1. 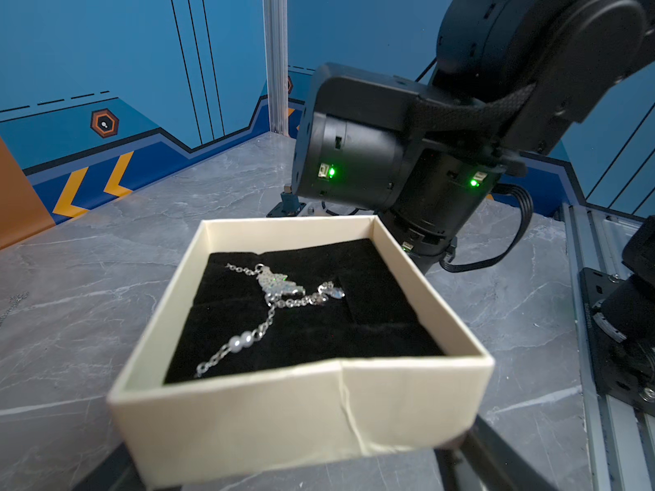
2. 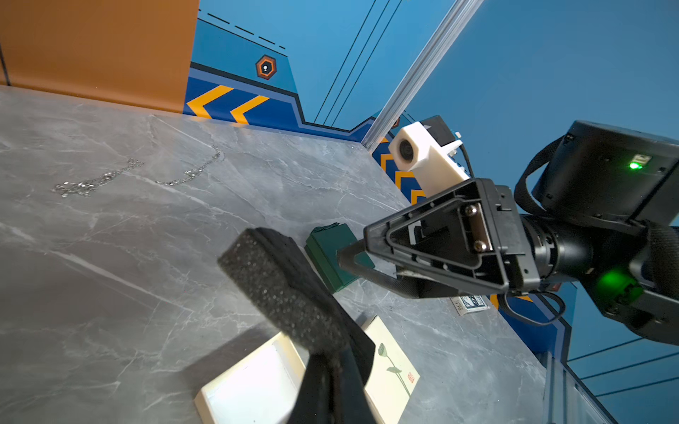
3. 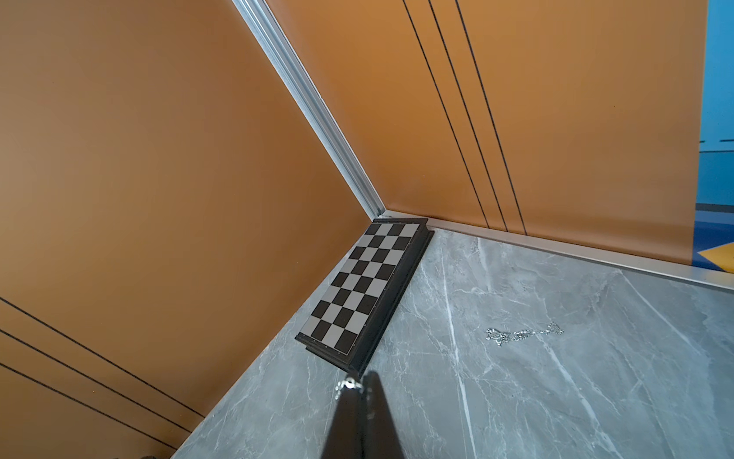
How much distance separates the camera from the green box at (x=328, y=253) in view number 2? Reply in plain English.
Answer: About 13.6in from the camera.
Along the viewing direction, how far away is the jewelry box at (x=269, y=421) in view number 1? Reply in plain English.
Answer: It's about 2.3in away.
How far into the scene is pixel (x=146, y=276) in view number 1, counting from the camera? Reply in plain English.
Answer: 14.3in.
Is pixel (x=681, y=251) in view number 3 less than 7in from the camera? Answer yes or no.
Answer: no
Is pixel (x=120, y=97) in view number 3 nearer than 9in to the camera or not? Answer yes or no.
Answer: no
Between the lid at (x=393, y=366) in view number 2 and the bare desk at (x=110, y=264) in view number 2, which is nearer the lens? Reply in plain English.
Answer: The bare desk is closest.
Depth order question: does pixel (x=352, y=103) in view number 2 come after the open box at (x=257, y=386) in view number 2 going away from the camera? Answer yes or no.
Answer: yes
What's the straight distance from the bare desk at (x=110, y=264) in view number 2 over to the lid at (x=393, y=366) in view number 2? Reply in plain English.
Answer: About 13.1in.
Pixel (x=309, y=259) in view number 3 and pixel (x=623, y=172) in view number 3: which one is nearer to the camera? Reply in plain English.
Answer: Pixel (x=623, y=172) in view number 3 is nearer.
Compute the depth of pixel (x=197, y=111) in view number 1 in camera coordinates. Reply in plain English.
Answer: Roughly 24.0in.
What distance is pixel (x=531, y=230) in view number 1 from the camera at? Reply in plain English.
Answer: The camera is 20.1in from pixel (x=531, y=230) in view number 1.
